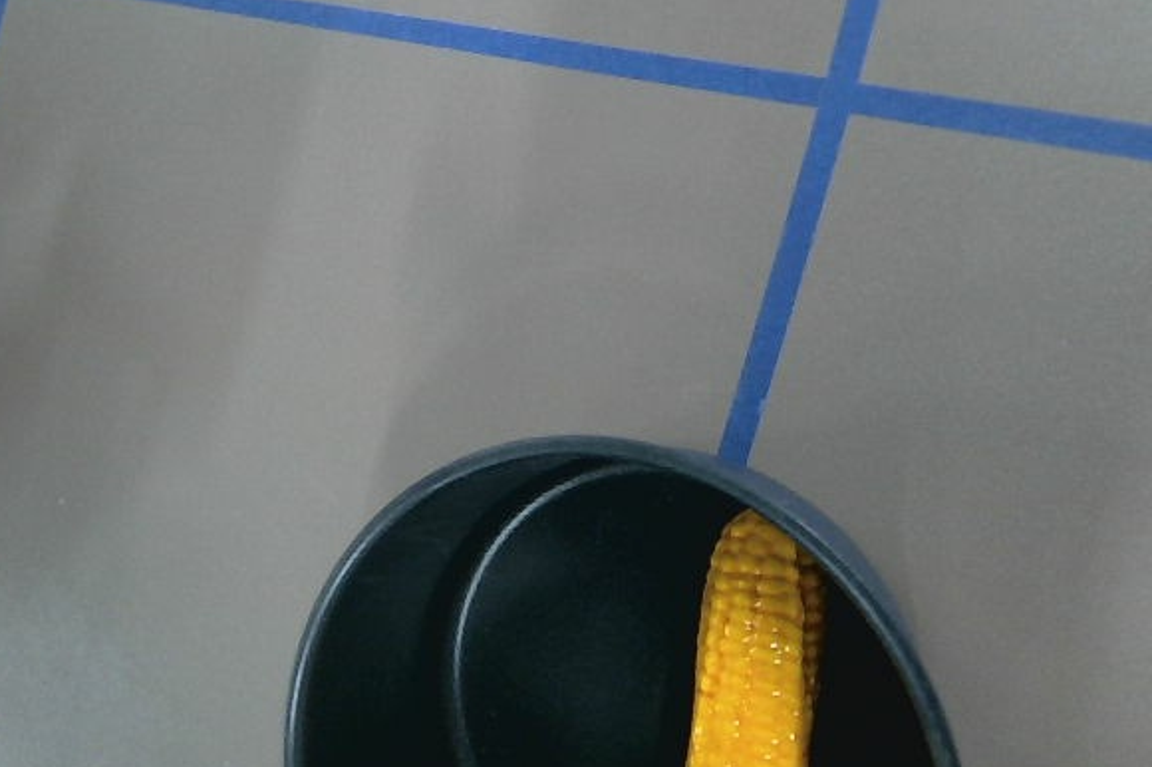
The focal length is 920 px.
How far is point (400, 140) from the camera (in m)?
0.360
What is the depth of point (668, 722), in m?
0.299
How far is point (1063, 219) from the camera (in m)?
0.271
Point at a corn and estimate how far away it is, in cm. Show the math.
Location: (765, 589)
Opposite edges: (698, 657), (814, 669)
Apparent size = sqrt((814 - 698)**2 + (669 - 657)**2) = 117 px
Physical size ~ 3.3 cm
Distance = focal length * physical size / apparent size = 920 * 3.3 / 117 = 25.9 cm
